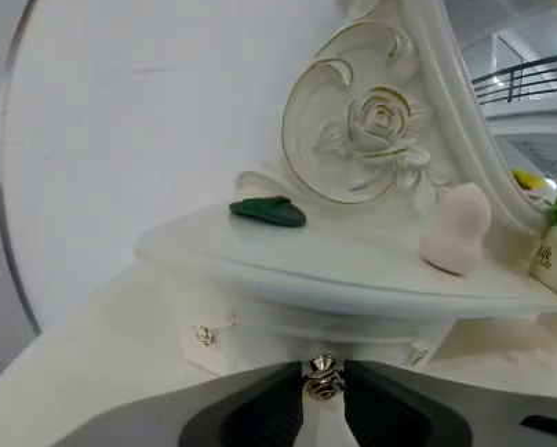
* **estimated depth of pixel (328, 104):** 17.2 centimeters
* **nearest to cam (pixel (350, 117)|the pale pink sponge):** the pale pink sponge
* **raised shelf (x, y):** (345, 272)
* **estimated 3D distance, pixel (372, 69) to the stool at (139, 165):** not in view
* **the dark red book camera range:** not in the image
